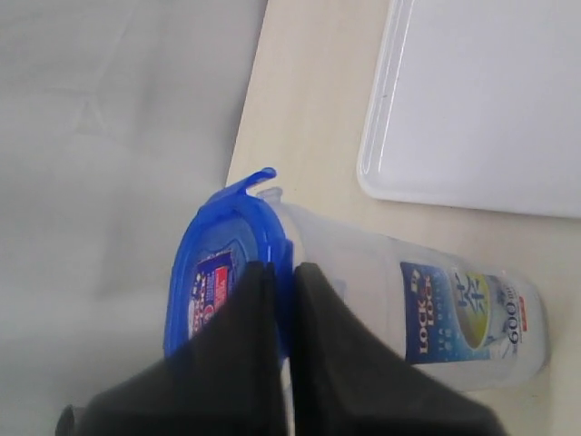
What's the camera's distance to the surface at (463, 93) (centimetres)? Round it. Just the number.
31
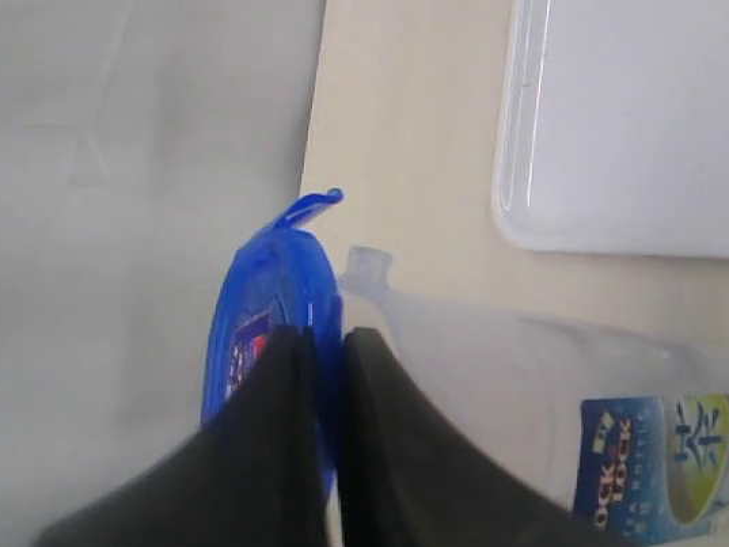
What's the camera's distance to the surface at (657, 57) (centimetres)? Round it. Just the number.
29
